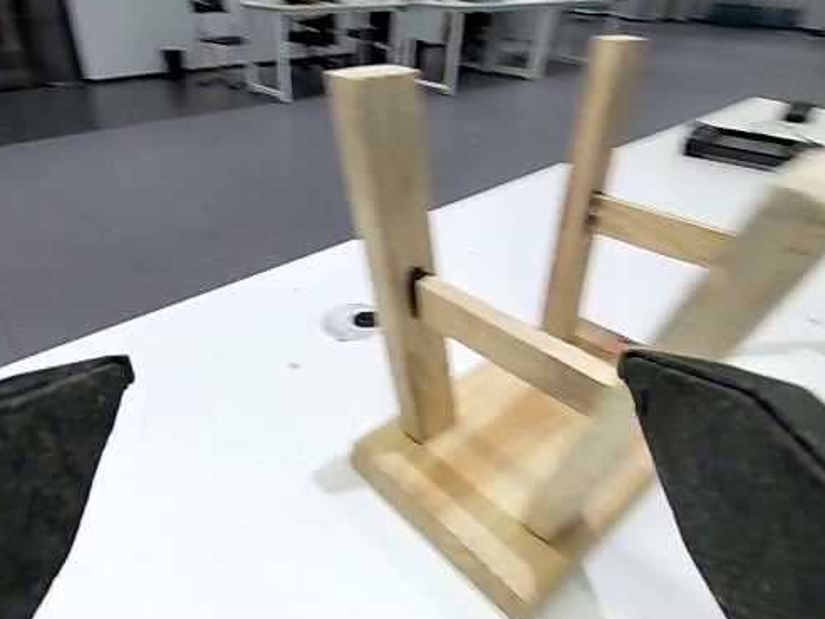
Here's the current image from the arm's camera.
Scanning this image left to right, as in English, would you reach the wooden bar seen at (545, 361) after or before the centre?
after

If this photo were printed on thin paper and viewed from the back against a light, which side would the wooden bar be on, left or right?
left

